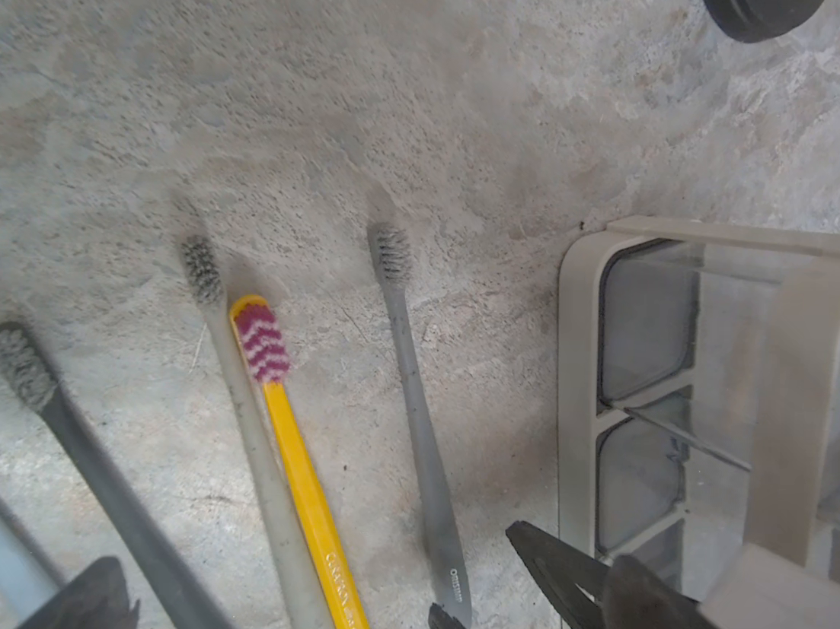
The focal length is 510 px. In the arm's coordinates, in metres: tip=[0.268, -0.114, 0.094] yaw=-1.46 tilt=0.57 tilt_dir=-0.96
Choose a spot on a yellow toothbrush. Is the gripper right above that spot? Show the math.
Yellow toothbrush: pixel (255, 325)
Going straight down, the gripper lands at: (251, 410)
Offset right in the picture ≈ -0.001 m
Offset up in the picture ≈ 0.028 m
Picture right, in the arm's axes = (cos(yaw), sin(yaw)) = (cos(-1.46), sin(-1.46)) = (0.111, -0.994)
Picture up, in the arm's axes = (-sin(yaw), cos(yaw)) = (0.994, 0.111)
Move = offset right · picture right + offset up · picture up = -0.001 · (0.111, -0.994) + 0.028 · (0.994, 0.111) = (0.028, 0.004) m
Goal = tip + move = (0.268, -0.114) + (0.028, 0.004) = (0.296, -0.110) m
Length of the move = √(0.028² + 0.004²) = 0.028 m
Lined up (within 0.02 m)? 0.028 ≥ 0.02, so no
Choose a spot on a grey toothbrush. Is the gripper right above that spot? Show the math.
Grey toothbrush: pixel (387, 239)
Going straight down, the gripper lands at: (251, 410)
Offset right in the picture ≈ 0.051 m
Offset up in the picture ≈ 0.047 m
Picture right, in the arm's axes = (cos(yaw), sin(yaw)) = (cos(-1.46), sin(-1.46)) = (0.111, -0.994)
Picture up, in the arm's axes = (-sin(yaw), cos(yaw)) = (0.994, 0.111)
Move = offset right · picture right + offset up · picture up = 0.051 · (0.111, -0.994) + 0.047 · (0.994, 0.111) = (0.052, -0.045) m
Goal = tip + move = (0.268, -0.114) + (0.052, -0.045) = (0.320, -0.159) m
Length of the move = √(0.052² + (-0.045)²) = 0.069 m
Lined up (within 0.02 m)? 0.069 ≥ 0.02, so no
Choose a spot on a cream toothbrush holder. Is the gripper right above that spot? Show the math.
Cream toothbrush holder: pixel (778, 366)
Going straight down, the gripper lands at: (251, 410)
Offset right in the picture ≈ 0.135 m
Offset up in the picture ≈ 0.014 m
Picture right, in the arm's axes = (cos(yaw), sin(yaw)) = (cos(-1.46), sin(-1.46)) = (0.111, -0.994)
Picture up, in the arm's axes = (-sin(yaw), cos(yaw)) = (0.994, 0.111)
Move = offset right · picture right + offset up · picture up = 0.135 · (0.111, -0.994) + 0.014 · (0.994, 0.111) = (0.029, -0.133) m
Goal = tip + move = (0.268, -0.114) + (0.029, -0.133) = (0.297, -0.247) m
Length of the move = √(0.029² + (-0.133)²) = 0.136 m
Lined up (within 0.02 m)? 0.136 ≥ 0.02, so no
